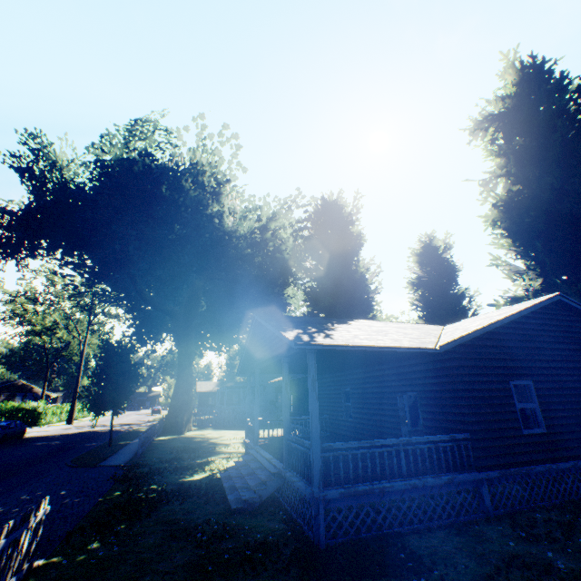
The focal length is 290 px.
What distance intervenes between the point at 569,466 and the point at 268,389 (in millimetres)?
33540

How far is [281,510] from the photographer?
869 centimetres

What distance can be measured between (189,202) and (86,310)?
94.9ft

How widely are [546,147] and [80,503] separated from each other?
96.1 feet

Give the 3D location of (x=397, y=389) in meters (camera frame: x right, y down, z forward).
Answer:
(4.35, 4.06, 11.86)

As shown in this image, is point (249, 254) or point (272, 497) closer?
point (272, 497)

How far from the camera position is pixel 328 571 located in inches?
218

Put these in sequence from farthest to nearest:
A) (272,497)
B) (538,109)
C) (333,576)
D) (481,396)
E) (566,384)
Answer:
1. (538,109)
2. (566,384)
3. (272,497)
4. (481,396)
5. (333,576)

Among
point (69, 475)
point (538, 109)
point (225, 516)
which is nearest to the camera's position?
point (225, 516)

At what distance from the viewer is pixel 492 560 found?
5902mm

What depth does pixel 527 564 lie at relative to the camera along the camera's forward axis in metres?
5.70

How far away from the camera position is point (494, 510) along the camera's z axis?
26.6 ft

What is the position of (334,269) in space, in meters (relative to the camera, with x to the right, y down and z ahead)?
(3.46, -1.68, 22.83)

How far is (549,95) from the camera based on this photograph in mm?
19062

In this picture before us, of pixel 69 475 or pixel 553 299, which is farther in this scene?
pixel 69 475

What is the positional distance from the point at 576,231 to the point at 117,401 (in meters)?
30.3

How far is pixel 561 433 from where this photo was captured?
9.62 m

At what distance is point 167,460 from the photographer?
1577 centimetres

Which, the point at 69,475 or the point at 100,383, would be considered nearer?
the point at 69,475

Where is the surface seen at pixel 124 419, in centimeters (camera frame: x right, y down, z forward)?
(-2720, 2124, 4769)

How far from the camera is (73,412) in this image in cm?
4091

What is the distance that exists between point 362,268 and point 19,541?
70.8 feet

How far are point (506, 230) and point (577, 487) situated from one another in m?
13.4
